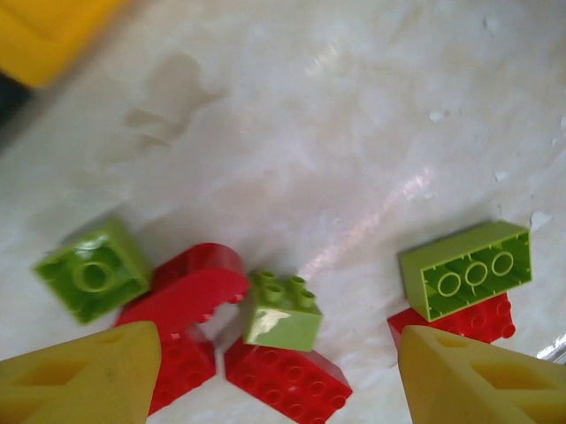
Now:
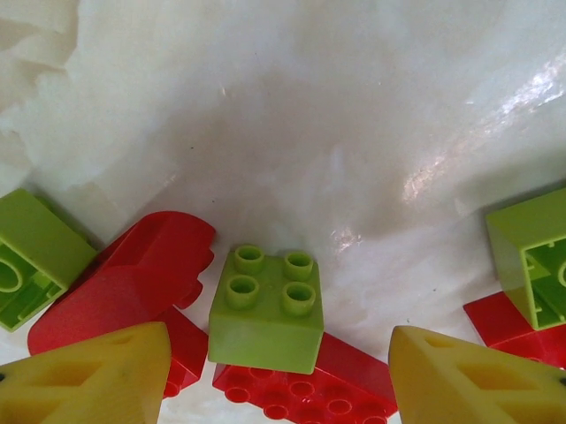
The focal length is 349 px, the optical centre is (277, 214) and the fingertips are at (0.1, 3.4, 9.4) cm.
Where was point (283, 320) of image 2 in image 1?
[301, 310]
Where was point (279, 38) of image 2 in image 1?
[301, 148]
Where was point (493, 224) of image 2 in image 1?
[405, 259]
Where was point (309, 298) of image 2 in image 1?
[313, 297]
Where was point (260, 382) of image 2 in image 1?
[267, 369]
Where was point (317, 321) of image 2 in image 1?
[317, 312]
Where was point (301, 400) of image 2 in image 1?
[290, 387]
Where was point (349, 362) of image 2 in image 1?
[320, 359]
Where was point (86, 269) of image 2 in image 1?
[154, 279]
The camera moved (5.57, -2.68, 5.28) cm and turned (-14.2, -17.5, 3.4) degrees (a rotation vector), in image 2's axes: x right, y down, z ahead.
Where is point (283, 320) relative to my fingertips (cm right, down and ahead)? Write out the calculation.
Same point in image 1: (301, 310)
Lens distortion: small
Without the rotation = (301, 310) rotated by (14.2, 17.5, -3.4) degrees = (415, 219)
Disparity in x = 415 − 283 = 132 px
Pixels from centre = 415 − 277 = 138 px
Depth = (focal length × move right − pixels from centre × move ahead) ÷ disparity = (349 × 5.57 − 138 × 5.28) ÷ 132 = (1943.93 − 728.64) ÷ 132 = 1215.29 ÷ 132 = 9.2 cm
Right of the camera = (x − centre x) × depth ÷ focal length = (283 − 277) × 9.2 ÷ 349 = 0.2 cm
Down from the camera = (y − centre y) × depth ÷ focal length = (320 − 214) × 9.2 ÷ 349 = 2.8 cm
From the fingertips = (right, down, depth) − fingertips = (0.2, 2.8, 9.2) − (0.1, 3.4, 9.4) = (0.1, -0.6, -0.2) cm
Between the fingers? yes
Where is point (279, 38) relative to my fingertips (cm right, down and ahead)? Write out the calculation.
Same point in image 1: (301, 148)
Lens distortion: small
Without the rotation = (301, 148) rotated by (14.2, 17.5, -3.4) degrees = (414, 37)
Disparity in x = 414 − 279 = 135 px
Pixels from centre = 414 − 277 = 137 px
Depth = (focal length × move right − pixels from centre × move ahead) ÷ disparity = (349 × 5.57 − 137 × 5.28) ÷ 135 = (1943.93 − 723.36) ÷ 135 = 1220.57 ÷ 135 = 9.0 cm
Right of the camera = (x − centre x) × depth ÷ focal length = (279 − 277) × 9.0 ÷ 349 = 0.1 cm
Down from the camera = (y − centre y) × depth ÷ focal length = (38 − 214) × 9.0 ÷ 349 = -4.5 cm
From the fingertips = (right, down, depth) − fingertips = (0.1, -4.5, 9.0) − (0.1, 3.4, 9.4) = (0.0, -7.9, -0.4) cm
Between the fingers? no
